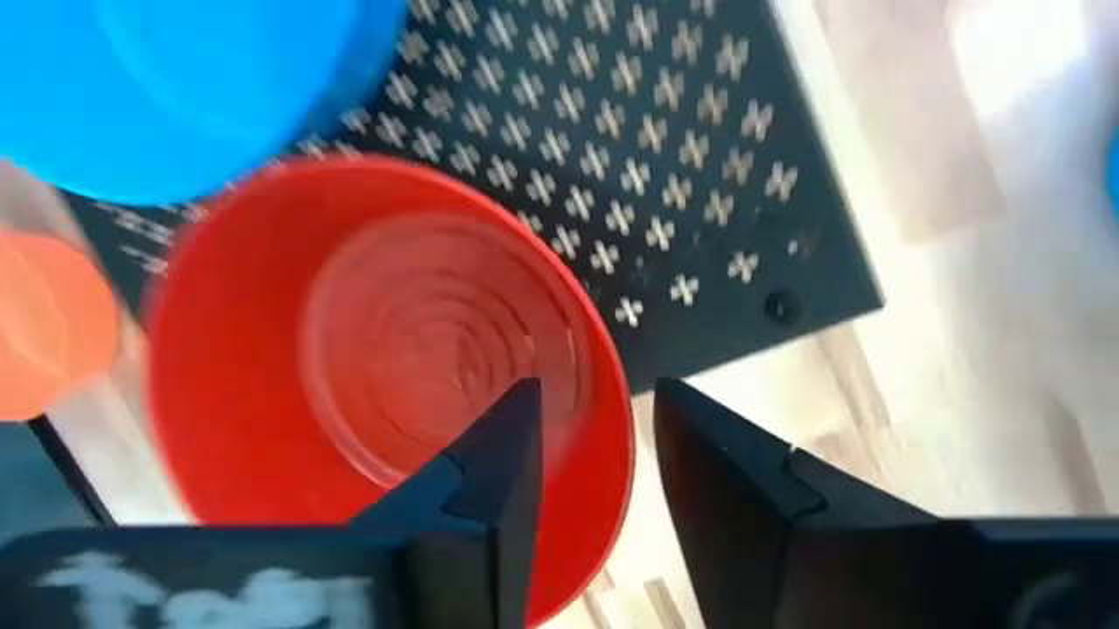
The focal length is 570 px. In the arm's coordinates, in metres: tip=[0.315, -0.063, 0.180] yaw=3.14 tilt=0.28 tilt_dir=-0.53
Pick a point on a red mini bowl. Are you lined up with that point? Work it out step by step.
Red mini bowl: pixel (263, 462)
Spot straight below the gripper: (642, 339)
Gap right in the picture ~ -0.101 m
Gap up in the picture ~ -0.034 m
Picture right, in the arm's axes = (cos(yaw), sin(yaw)) = (cos(3.14), sin(3.14)) = (-1.000, 0.002)
Picture up, in the arm's axes = (-sin(yaw), cos(yaw)) = (-0.002, -1.000)
Move = gap right * picture right + gap up * picture up = -0.101 * (-1.000, 0.002) + (-0.034) * (-0.002, -1.000) = (0.101, 0.034) m
New position = tip + move = (0.315, -0.063) + (0.101, 0.034) = (0.416, -0.029) m
Length of the move = sqrt(0.101**2 + 0.034**2) = 0.107 m
Lined up (within 0.02 m)? 0.107 >= 0.02, so no
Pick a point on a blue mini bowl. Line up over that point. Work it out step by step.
Blue mini bowl: pixel (165, 93)
Spot straight below the gripper: (642, 339)
Gap right in the picture ~ -0.133 m
Gap up in the picture ~ 0.068 m
Picture right, in the arm's axes = (cos(yaw), sin(yaw)) = (cos(3.14), sin(3.14)) = (-1.000, 0.002)
Picture up, in the arm's axes = (-sin(yaw), cos(yaw)) = (-0.002, -1.000)
Move = gap right * picture right + gap up * picture up = -0.133 * (-1.000, 0.002) + 0.068 * (-0.002, -1.000) = (0.133, -0.068) m
New position = tip + move = (0.315, -0.063) + (0.133, -0.068) = (0.448, -0.131) m
Length of the move = sqrt(0.133**2 + (-0.068)**2) = 0.149 m
Lined up before moving (within 0.02 m)? 0.149 >= 0.02, so no
